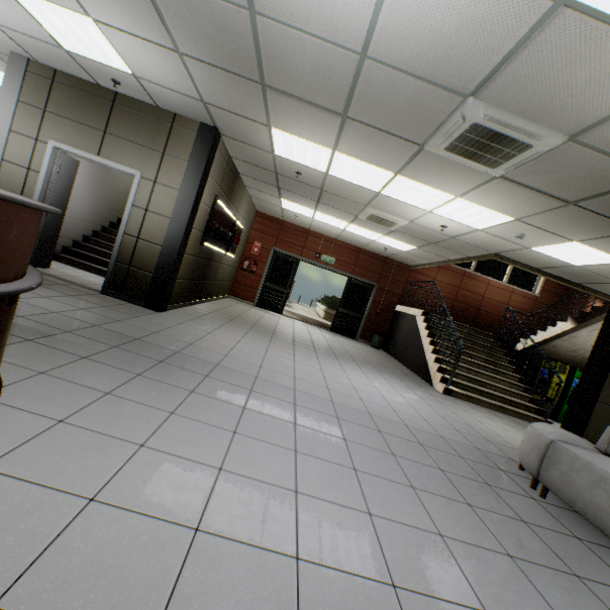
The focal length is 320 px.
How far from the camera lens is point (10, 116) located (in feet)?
17.6

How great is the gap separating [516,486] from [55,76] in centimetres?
869

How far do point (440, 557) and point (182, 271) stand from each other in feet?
18.8

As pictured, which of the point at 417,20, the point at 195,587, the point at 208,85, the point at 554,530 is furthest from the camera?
the point at 208,85

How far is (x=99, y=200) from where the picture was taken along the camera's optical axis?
323 inches

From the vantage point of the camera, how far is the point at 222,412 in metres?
2.76

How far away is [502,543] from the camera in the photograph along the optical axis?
2221 mm

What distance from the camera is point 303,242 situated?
38.8 feet

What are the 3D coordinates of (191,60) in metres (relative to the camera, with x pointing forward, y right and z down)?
(3.79, -1.31, -2.82)

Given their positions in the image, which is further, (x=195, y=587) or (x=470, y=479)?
(x=470, y=479)

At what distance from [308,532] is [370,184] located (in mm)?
5233

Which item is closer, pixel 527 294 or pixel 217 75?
pixel 217 75

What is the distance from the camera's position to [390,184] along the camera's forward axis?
533cm

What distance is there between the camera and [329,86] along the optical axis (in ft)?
11.1

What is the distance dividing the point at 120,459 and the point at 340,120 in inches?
159

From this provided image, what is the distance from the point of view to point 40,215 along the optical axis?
71.5 inches

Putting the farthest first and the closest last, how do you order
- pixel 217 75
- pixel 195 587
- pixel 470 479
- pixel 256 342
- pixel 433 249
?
pixel 433 249 > pixel 256 342 > pixel 217 75 > pixel 470 479 > pixel 195 587

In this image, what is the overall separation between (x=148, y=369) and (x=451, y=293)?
37.7 feet

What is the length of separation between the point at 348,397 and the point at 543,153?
355 cm

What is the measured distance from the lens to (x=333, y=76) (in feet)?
10.6

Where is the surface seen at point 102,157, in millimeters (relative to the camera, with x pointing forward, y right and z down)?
(5481, -3392, -2471)

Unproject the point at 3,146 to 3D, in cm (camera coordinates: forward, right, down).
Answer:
(538, -495, -259)

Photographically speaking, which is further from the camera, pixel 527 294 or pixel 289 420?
pixel 527 294
